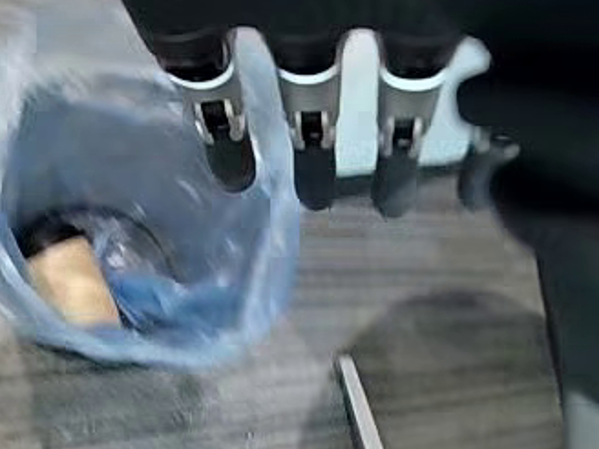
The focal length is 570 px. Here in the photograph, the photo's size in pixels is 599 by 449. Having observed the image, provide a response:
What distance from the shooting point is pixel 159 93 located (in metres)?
0.499

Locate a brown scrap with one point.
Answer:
(72, 283)

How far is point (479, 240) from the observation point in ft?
2.795

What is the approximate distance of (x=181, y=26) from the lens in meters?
0.097

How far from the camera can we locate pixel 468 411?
0.769m

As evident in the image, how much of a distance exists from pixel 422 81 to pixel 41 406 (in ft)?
1.862

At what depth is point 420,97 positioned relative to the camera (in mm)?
143

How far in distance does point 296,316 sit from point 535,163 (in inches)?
25.57

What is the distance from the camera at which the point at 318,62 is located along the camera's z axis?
142mm

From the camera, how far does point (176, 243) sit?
634mm

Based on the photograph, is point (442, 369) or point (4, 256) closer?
point (4, 256)

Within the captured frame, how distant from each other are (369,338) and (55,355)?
13.86 inches

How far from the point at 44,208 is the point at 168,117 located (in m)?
0.171

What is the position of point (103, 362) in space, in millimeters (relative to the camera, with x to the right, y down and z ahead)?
(-197, 144, 618)

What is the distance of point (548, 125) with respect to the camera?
0.194 ft

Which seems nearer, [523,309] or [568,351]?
[568,351]

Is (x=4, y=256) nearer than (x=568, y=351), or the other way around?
(x=568, y=351)

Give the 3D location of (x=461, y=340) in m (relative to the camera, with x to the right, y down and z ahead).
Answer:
(0.234, 0.168, 0.794)
